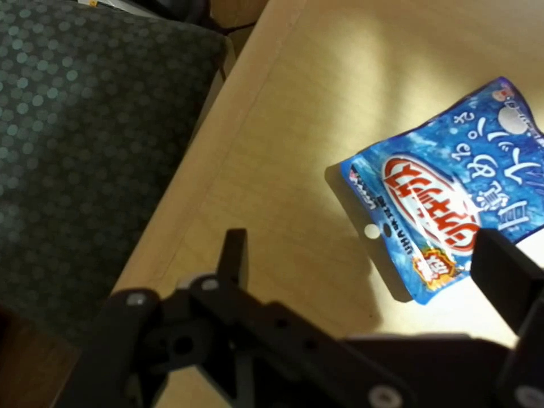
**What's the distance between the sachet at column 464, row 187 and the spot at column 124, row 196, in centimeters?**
Around 42.9 centimetres.

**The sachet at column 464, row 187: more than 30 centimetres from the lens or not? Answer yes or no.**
No.

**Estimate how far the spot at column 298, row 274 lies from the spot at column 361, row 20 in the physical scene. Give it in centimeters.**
Around 15.3 centimetres.

